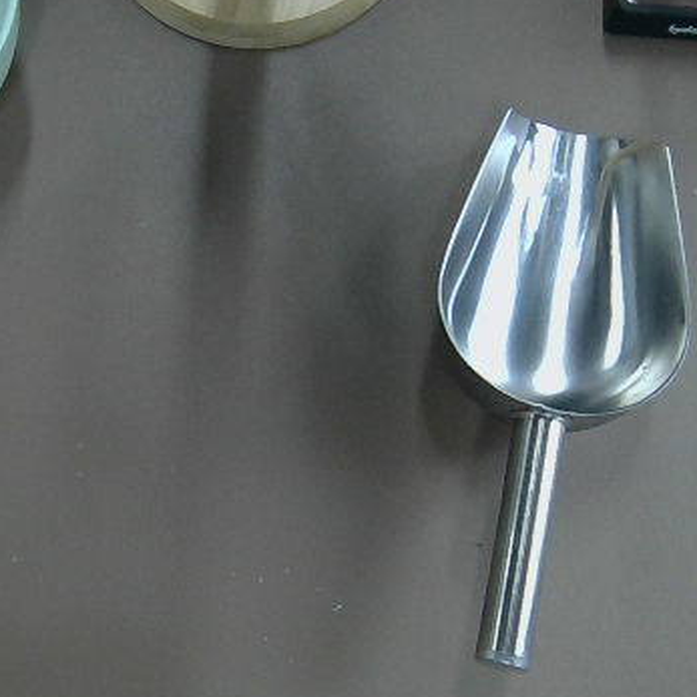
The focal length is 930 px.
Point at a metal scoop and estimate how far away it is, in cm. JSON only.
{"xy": [565, 274], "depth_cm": 37.8}
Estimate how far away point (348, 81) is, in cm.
41.5
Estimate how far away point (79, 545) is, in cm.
38.5
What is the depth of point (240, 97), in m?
0.415
